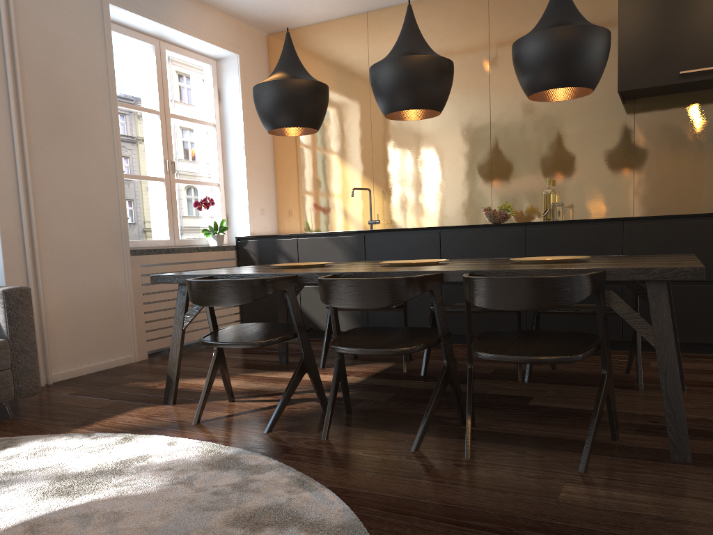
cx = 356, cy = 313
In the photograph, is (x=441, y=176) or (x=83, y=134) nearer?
(x=83, y=134)

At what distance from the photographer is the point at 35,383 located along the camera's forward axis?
316 cm

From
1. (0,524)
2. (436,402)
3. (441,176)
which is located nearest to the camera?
(0,524)

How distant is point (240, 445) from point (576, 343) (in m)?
1.38

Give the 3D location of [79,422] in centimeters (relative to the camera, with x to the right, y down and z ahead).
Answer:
(-133, 52, 295)

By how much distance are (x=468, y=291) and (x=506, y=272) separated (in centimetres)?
25

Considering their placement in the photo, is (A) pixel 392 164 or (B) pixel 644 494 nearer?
(B) pixel 644 494

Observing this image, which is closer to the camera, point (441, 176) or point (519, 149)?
point (519, 149)

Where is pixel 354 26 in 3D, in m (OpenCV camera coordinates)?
(-0.02, -2.54, 5.45)

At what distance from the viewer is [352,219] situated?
18.7 ft

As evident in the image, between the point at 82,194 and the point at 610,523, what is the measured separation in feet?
12.2

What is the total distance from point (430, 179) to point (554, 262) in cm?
277

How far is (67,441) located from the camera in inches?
103

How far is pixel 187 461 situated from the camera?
7.61 ft

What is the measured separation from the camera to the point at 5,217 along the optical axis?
360 cm

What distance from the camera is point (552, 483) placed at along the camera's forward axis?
6.59 ft

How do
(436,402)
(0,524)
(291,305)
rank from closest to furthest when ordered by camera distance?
(0,524)
(436,402)
(291,305)

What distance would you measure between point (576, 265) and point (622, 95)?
2.61m

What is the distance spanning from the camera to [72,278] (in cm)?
401

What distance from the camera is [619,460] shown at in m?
2.18

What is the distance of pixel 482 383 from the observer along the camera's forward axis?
340 centimetres

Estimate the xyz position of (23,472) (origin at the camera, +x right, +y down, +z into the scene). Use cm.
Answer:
(-123, 59, 227)

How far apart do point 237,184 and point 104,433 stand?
339cm
